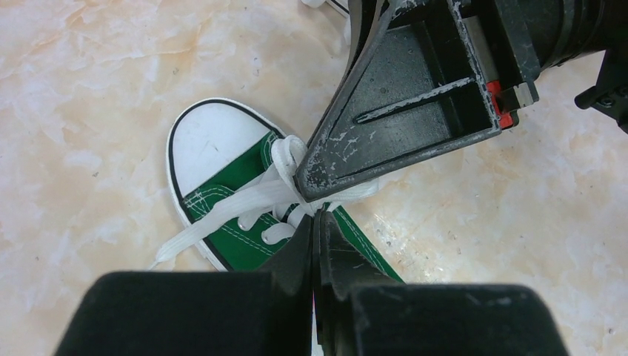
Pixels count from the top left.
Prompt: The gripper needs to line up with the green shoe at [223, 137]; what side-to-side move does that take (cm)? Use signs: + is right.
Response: -6.1

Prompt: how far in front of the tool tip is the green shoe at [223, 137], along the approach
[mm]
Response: 69

